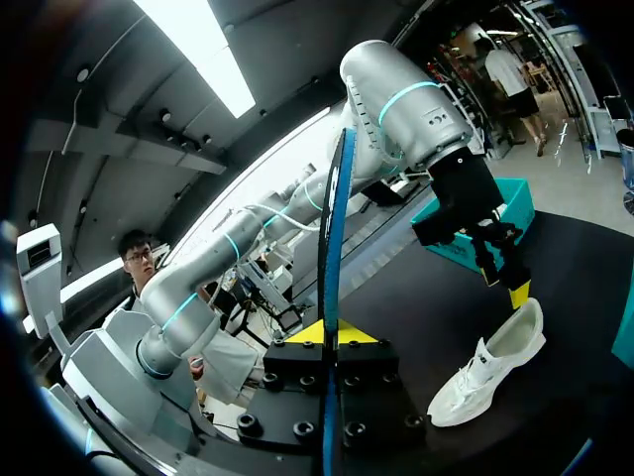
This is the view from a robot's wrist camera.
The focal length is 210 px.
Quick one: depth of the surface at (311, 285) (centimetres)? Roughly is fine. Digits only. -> 133
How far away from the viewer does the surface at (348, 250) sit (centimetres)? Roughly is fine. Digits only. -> 137
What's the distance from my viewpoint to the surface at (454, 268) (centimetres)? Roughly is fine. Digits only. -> 59
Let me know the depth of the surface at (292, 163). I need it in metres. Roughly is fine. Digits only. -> 4.39
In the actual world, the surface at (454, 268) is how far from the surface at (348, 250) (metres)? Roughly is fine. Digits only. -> 0.84
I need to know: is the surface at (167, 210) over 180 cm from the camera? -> Yes.
